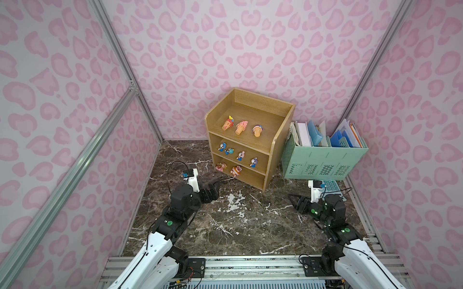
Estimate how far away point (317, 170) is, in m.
0.955
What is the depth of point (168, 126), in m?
1.198
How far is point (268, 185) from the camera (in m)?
1.007
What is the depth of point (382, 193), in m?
0.866
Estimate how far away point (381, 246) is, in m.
0.832
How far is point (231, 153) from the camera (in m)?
0.922
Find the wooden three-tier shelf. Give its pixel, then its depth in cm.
(246, 129), 80.8 cm
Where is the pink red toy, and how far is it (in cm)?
(236, 171), 99.9 cm
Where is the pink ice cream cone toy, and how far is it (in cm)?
(241, 126), 79.0 cm
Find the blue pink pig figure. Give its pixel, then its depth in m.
(241, 154), 0.892 m
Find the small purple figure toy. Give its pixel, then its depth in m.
(254, 160), 0.866 m
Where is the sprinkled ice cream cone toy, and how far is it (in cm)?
(229, 122), 81.3 cm
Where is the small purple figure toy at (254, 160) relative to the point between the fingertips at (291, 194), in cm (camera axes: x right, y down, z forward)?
-16.0, -14.9, 5.7
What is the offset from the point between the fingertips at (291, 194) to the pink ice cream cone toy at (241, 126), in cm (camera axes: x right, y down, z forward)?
-22.2, -30.2, -1.9
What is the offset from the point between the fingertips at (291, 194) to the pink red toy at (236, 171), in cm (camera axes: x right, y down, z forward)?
-24.9, -8.8, 19.0
